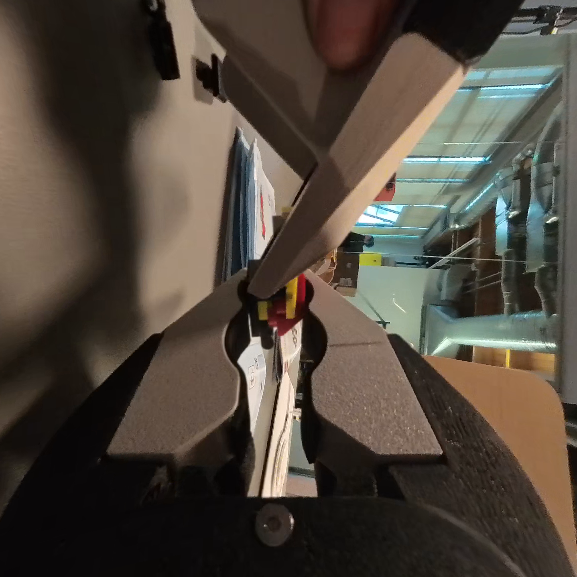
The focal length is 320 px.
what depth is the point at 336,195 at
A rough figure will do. 7 centimeters.
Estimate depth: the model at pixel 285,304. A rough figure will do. 11 centimeters.
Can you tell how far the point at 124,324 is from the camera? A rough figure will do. 11 centimeters.
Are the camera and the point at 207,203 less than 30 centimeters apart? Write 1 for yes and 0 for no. 1
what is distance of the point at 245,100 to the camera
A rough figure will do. 12 centimeters.
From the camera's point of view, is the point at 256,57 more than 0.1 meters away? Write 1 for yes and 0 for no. 0
